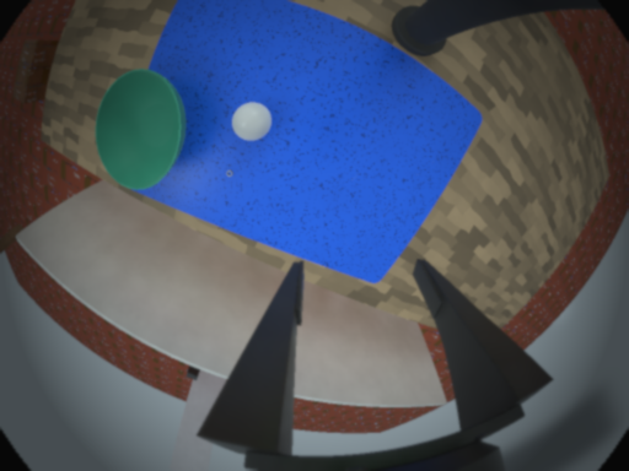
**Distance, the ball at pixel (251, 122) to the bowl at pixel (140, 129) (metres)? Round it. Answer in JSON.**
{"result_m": 0.24}

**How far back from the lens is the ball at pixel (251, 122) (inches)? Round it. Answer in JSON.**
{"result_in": 11}

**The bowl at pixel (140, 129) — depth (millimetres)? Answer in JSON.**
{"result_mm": 299}

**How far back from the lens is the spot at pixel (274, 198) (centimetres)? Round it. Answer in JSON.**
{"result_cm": 38}

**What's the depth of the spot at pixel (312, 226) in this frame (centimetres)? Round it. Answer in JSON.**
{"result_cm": 41}

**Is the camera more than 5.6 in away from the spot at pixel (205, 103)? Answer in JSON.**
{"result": true}

